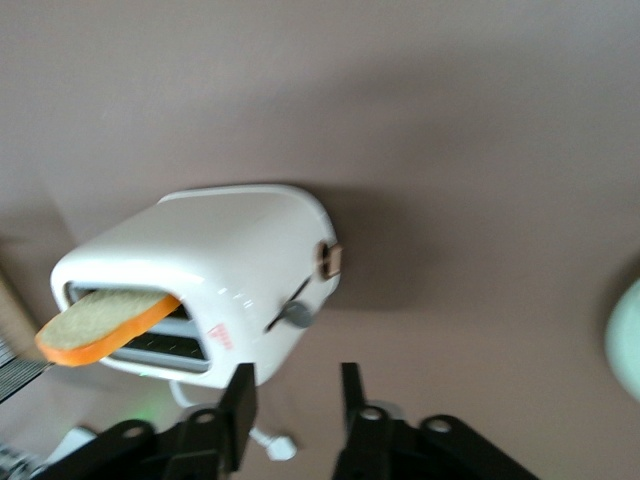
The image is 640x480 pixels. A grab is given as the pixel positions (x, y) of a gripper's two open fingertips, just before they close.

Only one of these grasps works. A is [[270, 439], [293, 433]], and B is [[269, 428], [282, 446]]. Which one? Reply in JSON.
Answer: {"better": "A", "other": "too_narrow"}

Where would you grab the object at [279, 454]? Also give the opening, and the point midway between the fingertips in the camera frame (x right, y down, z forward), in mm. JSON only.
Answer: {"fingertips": [[255, 425], [306, 447]], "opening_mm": 88, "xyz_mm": [-69, 305, 597]}

